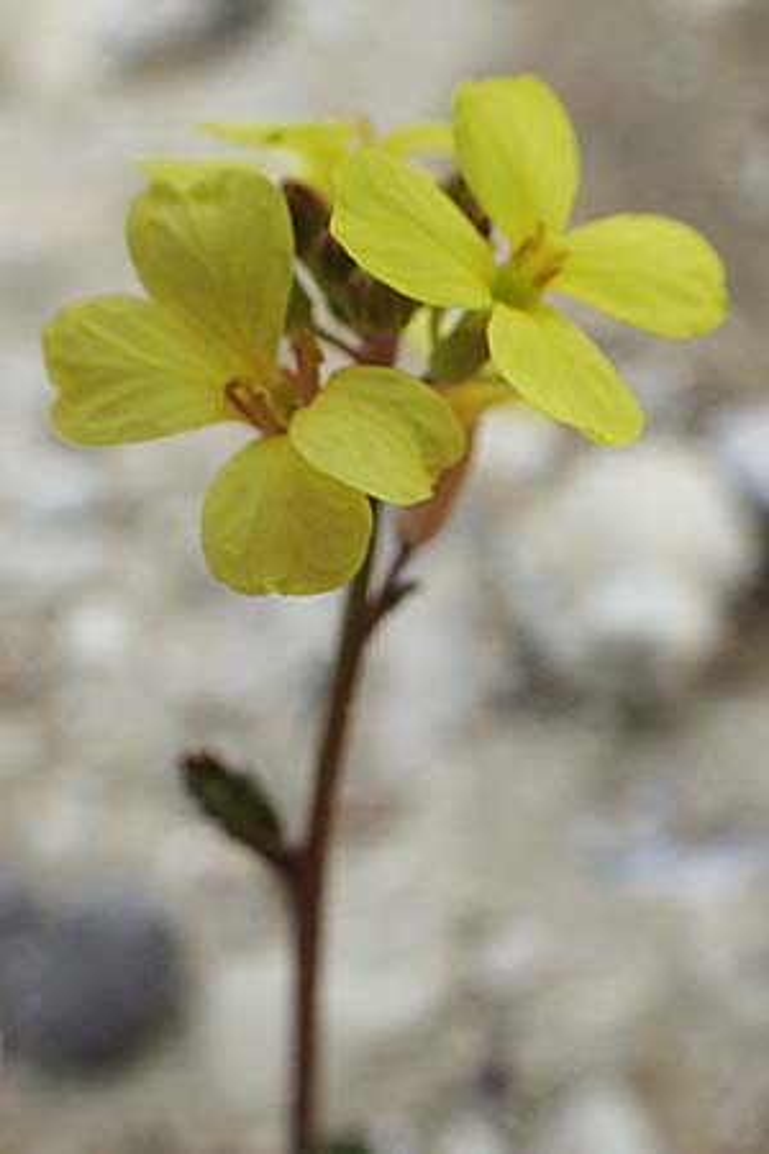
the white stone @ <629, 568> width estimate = 2 centimeters
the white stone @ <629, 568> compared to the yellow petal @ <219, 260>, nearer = the yellow petal
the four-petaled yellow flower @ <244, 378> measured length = 2 centimeters
